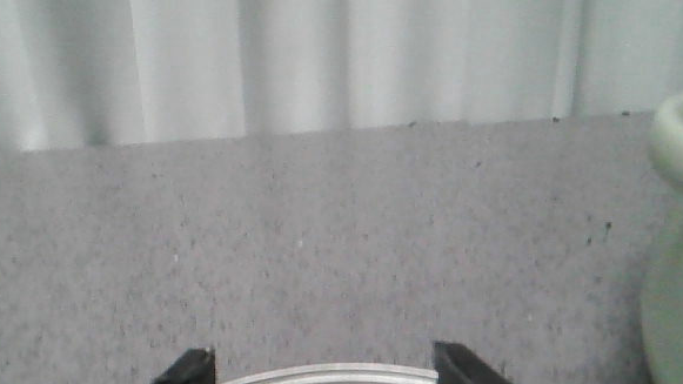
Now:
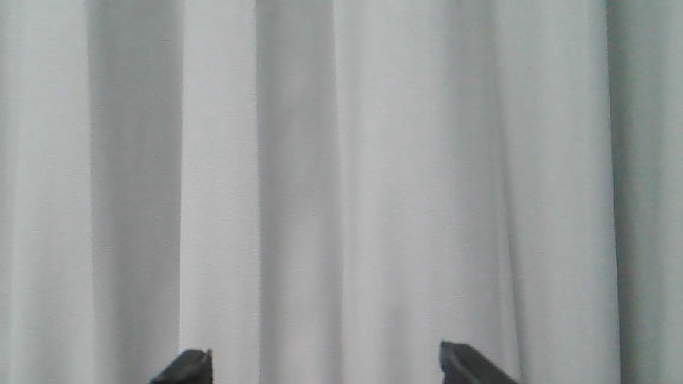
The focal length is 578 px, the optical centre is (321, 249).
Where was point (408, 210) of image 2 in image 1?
out of view
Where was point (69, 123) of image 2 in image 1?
out of view
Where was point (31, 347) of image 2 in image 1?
out of view
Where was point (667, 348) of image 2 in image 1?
out of view
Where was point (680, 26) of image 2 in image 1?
out of view
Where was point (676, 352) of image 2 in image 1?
out of view
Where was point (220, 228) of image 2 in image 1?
out of view
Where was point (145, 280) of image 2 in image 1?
out of view
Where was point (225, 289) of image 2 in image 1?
out of view
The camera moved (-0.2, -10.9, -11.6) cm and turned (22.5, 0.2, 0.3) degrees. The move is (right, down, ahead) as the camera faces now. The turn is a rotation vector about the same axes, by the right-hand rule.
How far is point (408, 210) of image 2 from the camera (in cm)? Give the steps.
Same point in image 1: out of view, so can't triangulate
Depth by eye ≈ 62.3 cm
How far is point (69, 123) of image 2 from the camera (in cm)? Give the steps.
Same point in image 1: out of view, so can't triangulate
Depth by eye ≈ 58.9 cm
